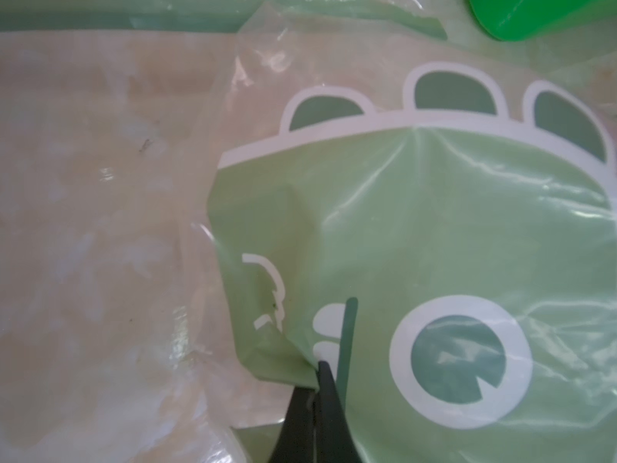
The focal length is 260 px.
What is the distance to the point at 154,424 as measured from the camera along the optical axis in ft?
0.418

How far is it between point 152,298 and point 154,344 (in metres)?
0.021

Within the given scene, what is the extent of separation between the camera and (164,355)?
0.130m

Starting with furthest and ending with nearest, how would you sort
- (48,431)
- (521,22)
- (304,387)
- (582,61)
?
(582,61) → (521,22) → (48,431) → (304,387)

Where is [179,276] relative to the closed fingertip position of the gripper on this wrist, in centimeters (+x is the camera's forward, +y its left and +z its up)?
(3.9, 6.9, 2.8)

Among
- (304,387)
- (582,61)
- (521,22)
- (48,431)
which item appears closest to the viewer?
(304,387)

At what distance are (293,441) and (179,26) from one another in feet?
0.611

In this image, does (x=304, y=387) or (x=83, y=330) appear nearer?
(x=304, y=387)

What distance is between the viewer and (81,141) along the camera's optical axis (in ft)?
0.427

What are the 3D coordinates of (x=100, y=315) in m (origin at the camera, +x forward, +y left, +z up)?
(0.126, 0.098, -0.037)

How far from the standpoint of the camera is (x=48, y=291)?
4.83 inches

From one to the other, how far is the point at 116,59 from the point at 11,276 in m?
0.108

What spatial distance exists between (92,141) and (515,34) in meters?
0.270

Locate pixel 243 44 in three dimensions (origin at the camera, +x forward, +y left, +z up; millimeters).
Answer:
(152, 38, 103)

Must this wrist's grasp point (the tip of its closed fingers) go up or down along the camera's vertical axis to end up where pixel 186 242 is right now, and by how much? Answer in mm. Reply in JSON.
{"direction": "up", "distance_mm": 44}

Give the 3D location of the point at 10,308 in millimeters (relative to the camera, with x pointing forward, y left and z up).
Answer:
(119, 131, -32)

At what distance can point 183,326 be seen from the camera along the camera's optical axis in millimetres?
134

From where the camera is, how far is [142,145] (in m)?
0.136

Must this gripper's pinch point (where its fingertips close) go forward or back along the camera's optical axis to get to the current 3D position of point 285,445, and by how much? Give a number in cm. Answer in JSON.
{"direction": "back", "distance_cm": 3.5}

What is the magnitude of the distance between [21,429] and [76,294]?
0.055m

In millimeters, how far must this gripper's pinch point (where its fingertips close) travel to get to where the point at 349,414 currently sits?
65

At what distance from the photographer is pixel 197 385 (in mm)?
133

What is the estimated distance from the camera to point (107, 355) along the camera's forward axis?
125 mm

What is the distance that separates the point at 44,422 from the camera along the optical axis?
11.8cm

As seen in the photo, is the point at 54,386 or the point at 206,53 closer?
the point at 54,386

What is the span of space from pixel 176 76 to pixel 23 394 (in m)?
0.156
